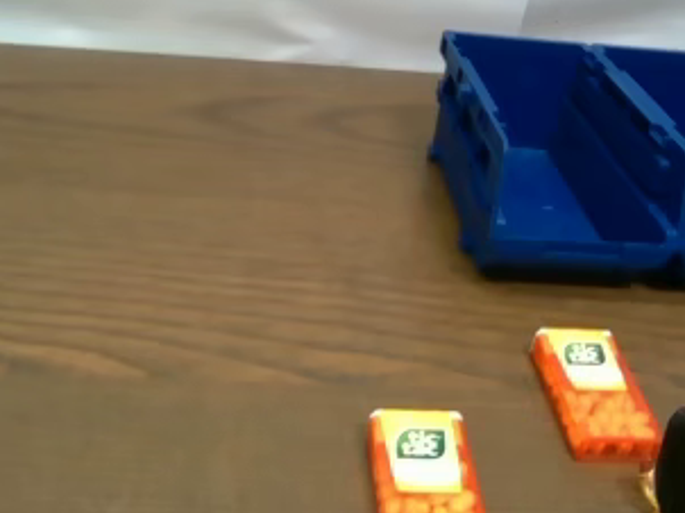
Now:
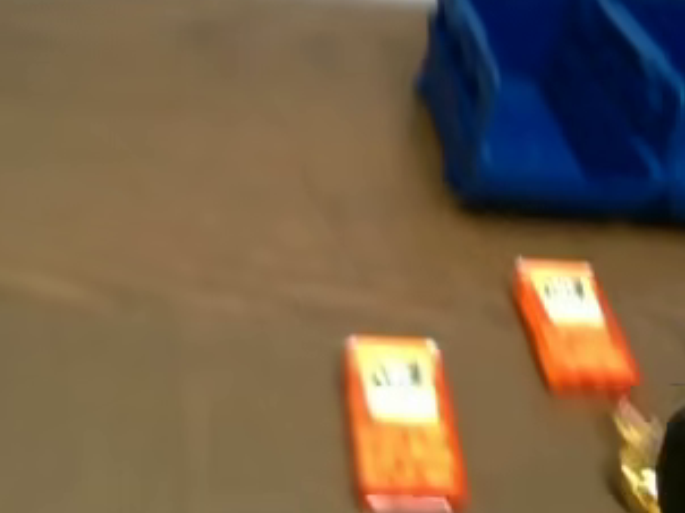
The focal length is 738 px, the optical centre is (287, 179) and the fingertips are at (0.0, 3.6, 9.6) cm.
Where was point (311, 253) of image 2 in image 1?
[332, 324]
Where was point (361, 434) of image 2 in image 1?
[388, 505]
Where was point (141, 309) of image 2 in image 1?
[165, 384]
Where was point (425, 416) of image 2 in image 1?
[450, 485]
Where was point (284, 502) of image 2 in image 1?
out of view
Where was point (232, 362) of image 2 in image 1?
[257, 435]
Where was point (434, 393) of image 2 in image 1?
[458, 463]
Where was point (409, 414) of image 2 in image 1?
[434, 483]
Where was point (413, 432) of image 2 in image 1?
[440, 502]
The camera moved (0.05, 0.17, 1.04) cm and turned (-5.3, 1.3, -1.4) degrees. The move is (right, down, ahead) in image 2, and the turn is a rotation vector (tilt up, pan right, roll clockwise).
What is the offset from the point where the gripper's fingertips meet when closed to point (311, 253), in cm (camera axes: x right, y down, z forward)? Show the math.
Match in image 1: (332, 324)
Lens distortion: small
Without the rotation = (332, 324) rotated by (5.3, -1.3, 1.4) degrees = (312, 255)
Shift in y = 255 - 253 = 2 px, too small to triangulate
Depth by eye: about 35.7 cm
Right of the camera = (x - centre x) * depth / focal length = (311 - 287) * 35.7 / 738 = 1.2 cm
Down from the camera = (y - centre y) * depth / focal length = (253 - 179) * 35.7 / 738 = 3.6 cm
Offset = (right, down, depth) - fingertips = (1.2, 3.6, 35.7) - (0.0, 3.6, 9.6) = (1.2, 0.0, 26.1) cm
Between the fingers? no
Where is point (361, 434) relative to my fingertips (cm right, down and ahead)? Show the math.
Match in image 1: (388, 505)
Lens distortion: small
Without the rotation = (388, 505) rotated by (5.3, -1.3, 1.4) degrees = (361, 428)
Shift in y = 428 - 434 = -6 px, too small to triangulate
Depth by eye: about 26.8 cm
Right of the camera = (x - centre x) * depth / focal length = (361 - 287) * 26.8 / 738 = 2.7 cm
Down from the camera = (y - centre y) * depth / focal length = (434 - 179) * 26.8 / 738 = 9.3 cm
Offset = (right, down, depth) - fingertips = (2.7, 9.3, 26.8) - (0.0, 3.6, 9.6) = (2.7, 5.7, 17.2) cm
Between the fingers? no
